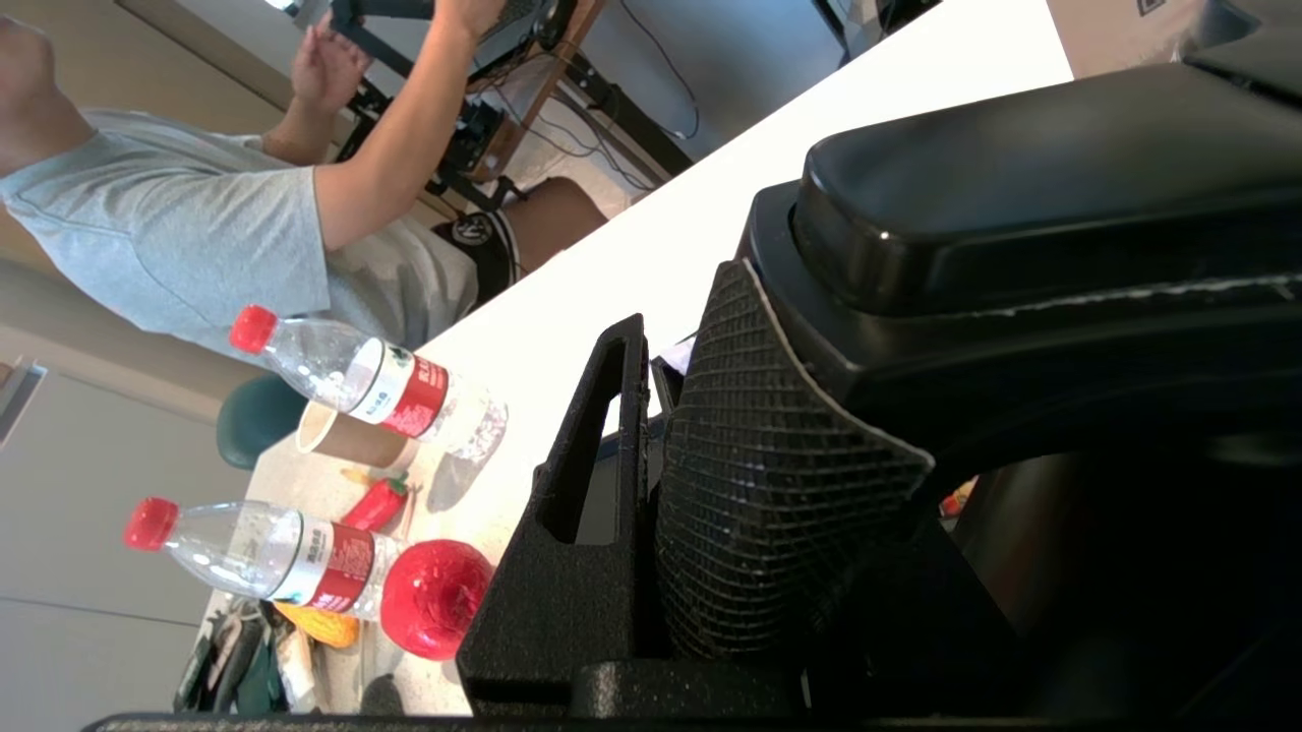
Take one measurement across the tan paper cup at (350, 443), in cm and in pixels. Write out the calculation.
Real size ≈ 10.8 cm
Endpoints: (300, 425), (409, 465)
Size in pixels = √((409 − 300)² + (465 − 425)²) = 116 px
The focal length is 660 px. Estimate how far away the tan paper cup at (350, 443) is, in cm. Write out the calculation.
Depth = focal length × real size / size in pixels = 660 × 10.8 / 116 = 61.4 cm
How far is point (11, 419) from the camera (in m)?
1.541
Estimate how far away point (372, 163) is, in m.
0.827
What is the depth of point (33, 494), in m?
1.516
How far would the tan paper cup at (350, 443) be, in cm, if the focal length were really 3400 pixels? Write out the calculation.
Depth = focal length × real size / size in pixels = 3400 × 10.8 / 116 = 316.6 cm
